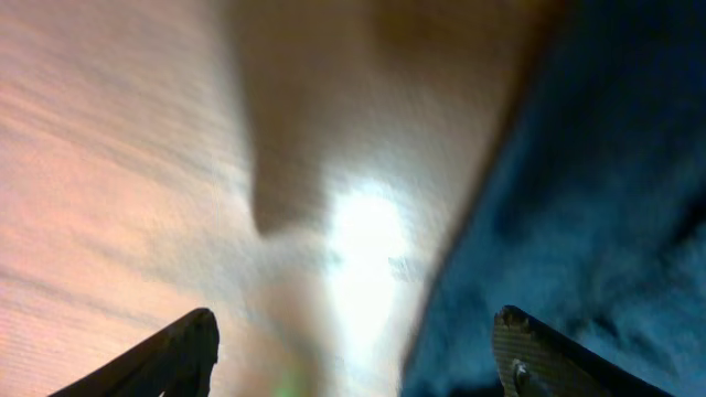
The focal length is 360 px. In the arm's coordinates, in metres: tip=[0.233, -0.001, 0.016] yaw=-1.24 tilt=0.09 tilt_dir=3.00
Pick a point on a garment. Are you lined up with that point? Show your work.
Garment: pixel (579, 249)
Going straight down, the gripper lands at: (357, 252)
Gap right in the image ~ 0.072 m
Gap up in the image ~ 0.006 m
Image right, in the arm's axes = (cos(yaw), sin(yaw)) = (cos(-1.24), sin(-1.24)) = (0.325, -0.946)
Image up, in the arm's axes = (-sin(yaw), cos(yaw)) = (0.946, 0.325)
Move = gap right * image right + gap up * image up = 0.072 * (0.325, -0.946) + 0.006 * (0.946, 0.325) = (0.029, -0.066) m
Target = tip + move = (0.233, -0.001) + (0.029, -0.066) = (0.262, -0.067) m
Length of the move = sqrt(0.029**2 + (-0.066)**2) = 0.072 m
Lined up (within 0.02 m)? 0.072 >= 0.02, so no
